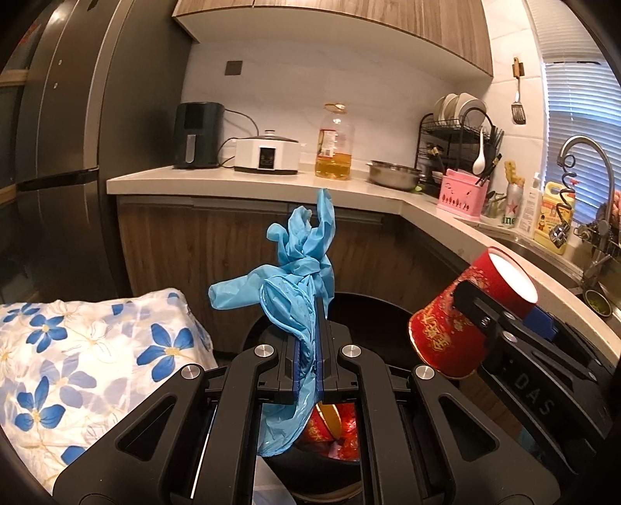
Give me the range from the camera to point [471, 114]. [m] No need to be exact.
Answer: It's roughly 0.74 m from the lens.
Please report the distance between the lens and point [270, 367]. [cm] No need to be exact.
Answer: Roughly 7 cm.
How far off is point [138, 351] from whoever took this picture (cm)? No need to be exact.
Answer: 24 cm or so.
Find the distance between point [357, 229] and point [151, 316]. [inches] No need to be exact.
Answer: Looks like 24 in.
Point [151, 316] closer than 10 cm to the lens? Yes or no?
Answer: no
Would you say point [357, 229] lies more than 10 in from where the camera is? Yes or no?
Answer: yes
